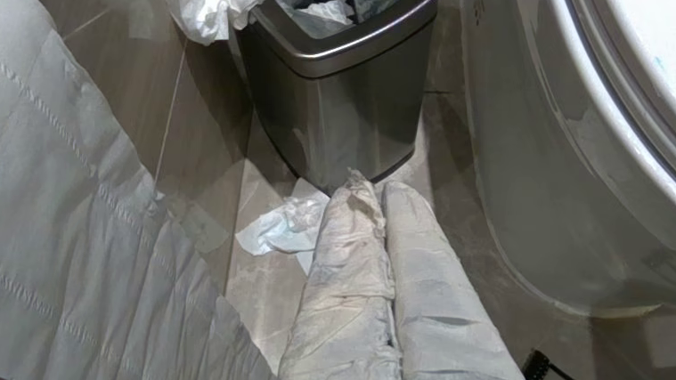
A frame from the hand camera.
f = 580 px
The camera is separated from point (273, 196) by 31.1 inches.
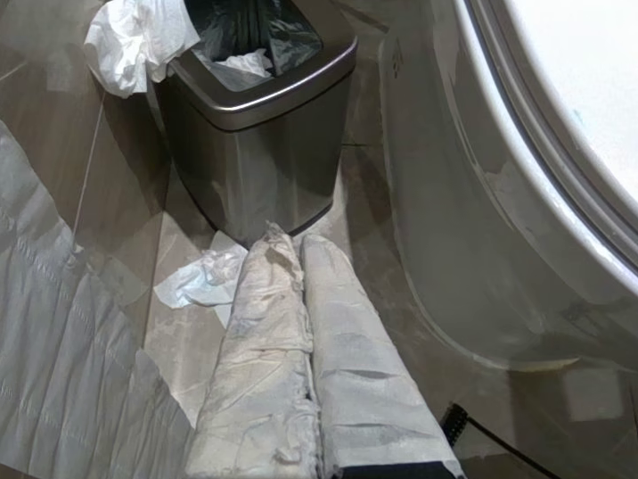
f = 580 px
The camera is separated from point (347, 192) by 32.8 inches.
